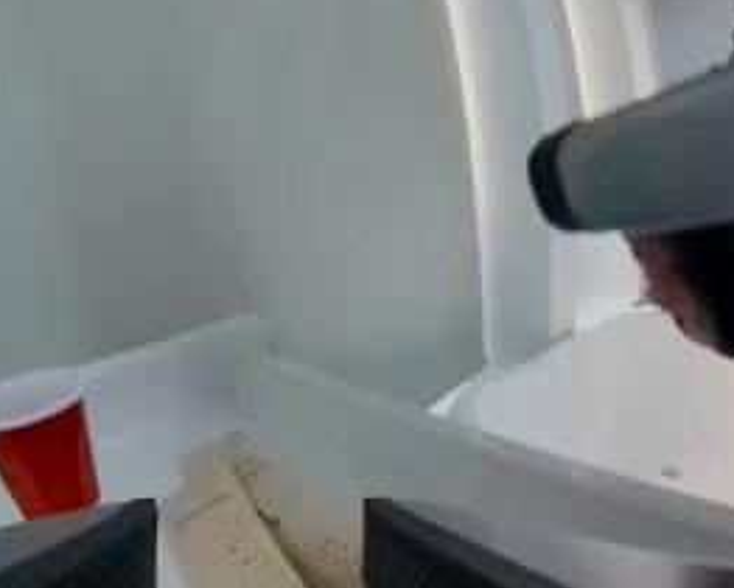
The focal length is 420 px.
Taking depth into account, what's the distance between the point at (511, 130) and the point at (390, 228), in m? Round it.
It's about 0.43m.
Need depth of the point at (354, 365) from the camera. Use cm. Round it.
About 75cm.
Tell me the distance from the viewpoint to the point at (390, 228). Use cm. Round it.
Approximately 80cm.
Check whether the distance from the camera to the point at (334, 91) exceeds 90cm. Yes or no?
No.
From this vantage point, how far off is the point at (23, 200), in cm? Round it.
The camera is 35cm from the point at (23, 200).
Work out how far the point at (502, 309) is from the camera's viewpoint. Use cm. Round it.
Roughly 109cm from the viewpoint.
